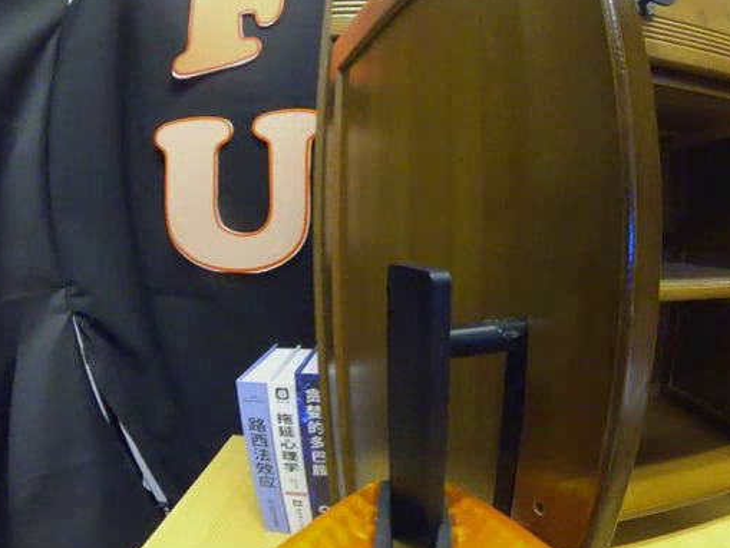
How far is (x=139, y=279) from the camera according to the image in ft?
2.754

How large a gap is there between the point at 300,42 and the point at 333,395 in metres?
0.662

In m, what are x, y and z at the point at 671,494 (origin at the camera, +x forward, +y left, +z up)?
(0.396, -0.354, -0.305)

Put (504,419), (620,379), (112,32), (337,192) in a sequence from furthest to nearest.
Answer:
(112,32) > (337,192) > (504,419) > (620,379)

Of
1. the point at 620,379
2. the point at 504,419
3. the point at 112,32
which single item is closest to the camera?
the point at 620,379

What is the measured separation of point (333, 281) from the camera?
355 millimetres

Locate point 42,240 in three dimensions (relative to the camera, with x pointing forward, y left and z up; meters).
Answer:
(0.726, 0.627, 0.067)

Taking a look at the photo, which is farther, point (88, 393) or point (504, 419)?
point (88, 393)

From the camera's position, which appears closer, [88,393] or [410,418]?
[410,418]

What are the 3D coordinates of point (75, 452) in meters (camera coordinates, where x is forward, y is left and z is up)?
(0.714, 0.584, -0.399)

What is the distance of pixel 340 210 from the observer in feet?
1.142

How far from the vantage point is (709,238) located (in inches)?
22.69

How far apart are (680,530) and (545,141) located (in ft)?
2.022

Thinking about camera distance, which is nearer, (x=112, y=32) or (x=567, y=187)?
(x=567, y=187)

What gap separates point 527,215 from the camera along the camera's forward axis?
5.56 inches

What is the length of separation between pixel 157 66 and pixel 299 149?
376 millimetres

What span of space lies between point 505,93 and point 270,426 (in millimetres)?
459

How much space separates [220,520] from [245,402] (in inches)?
9.05

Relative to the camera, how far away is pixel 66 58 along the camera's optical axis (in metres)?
0.719

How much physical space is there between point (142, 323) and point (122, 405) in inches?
8.21

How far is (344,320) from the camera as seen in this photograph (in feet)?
1.140

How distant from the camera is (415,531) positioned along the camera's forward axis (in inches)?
4.38

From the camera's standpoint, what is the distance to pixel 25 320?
68.1 centimetres
